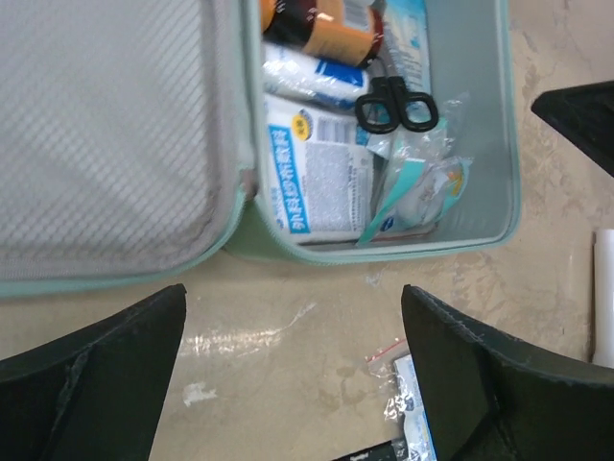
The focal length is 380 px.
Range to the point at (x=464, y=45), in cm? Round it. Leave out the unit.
32
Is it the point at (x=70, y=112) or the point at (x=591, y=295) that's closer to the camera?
point at (x=70, y=112)
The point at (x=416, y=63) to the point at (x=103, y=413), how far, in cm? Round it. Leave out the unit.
34
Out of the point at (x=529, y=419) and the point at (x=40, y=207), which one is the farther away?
point at (x=40, y=207)
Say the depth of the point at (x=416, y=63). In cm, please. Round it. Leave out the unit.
33
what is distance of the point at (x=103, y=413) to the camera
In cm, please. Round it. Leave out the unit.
9
